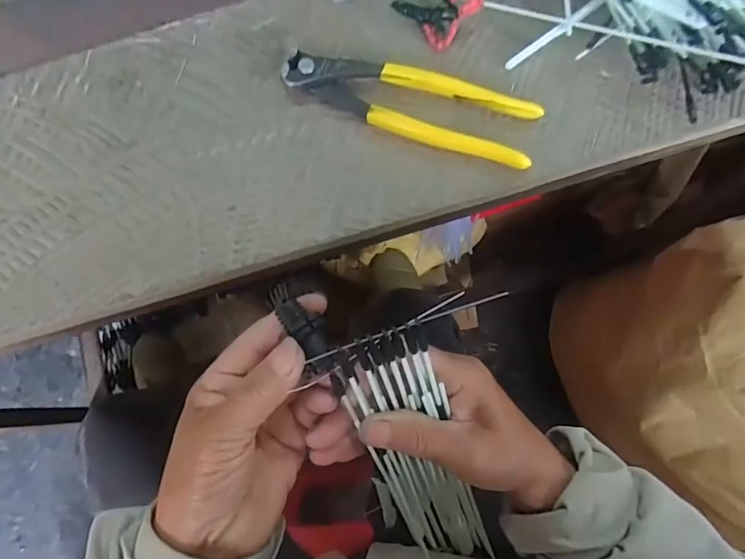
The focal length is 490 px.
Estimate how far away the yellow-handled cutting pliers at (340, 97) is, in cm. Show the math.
Edges: (288, 87), (527, 155)
Actual size across the view ≈ 16.0 cm
Size in pixels = sqrt((527 - 288)^2 + (155 - 87)^2) = 248 px
Distance = focal length * actual size / size in pixels = 490 * 16.0 / 248 = 31.6 cm
